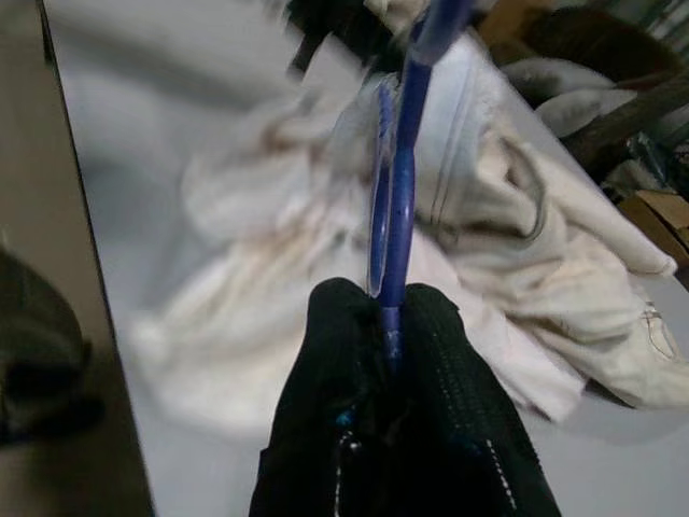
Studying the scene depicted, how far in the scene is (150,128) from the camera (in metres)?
0.37

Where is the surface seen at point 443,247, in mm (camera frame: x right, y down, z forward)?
(74, -7, 330)

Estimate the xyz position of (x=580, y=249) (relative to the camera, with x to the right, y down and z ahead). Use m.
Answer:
(0.187, -0.006, 0.344)

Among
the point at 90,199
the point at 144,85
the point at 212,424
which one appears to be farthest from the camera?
the point at 144,85

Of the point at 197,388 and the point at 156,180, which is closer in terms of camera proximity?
the point at 197,388

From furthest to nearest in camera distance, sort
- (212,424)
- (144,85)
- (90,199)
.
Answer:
(144,85) > (90,199) > (212,424)

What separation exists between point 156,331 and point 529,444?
242 mm

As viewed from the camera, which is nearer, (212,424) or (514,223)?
(212,424)

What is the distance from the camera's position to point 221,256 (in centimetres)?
29.7

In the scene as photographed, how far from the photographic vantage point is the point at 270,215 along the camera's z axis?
30.9cm

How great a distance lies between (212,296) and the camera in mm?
281

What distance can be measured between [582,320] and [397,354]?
0.30 m

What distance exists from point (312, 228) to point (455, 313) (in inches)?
8.77

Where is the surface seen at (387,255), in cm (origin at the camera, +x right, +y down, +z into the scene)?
(0.8, 0.0, 8.4)

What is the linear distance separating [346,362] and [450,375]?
0.02 metres

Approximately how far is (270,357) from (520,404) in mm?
199

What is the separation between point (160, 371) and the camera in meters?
0.24

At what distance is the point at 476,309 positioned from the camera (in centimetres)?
31.9

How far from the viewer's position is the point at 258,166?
32.3 cm

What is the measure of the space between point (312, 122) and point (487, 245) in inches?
6.32

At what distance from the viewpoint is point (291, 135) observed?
0.32m

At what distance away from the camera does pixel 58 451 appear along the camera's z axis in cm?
81.3
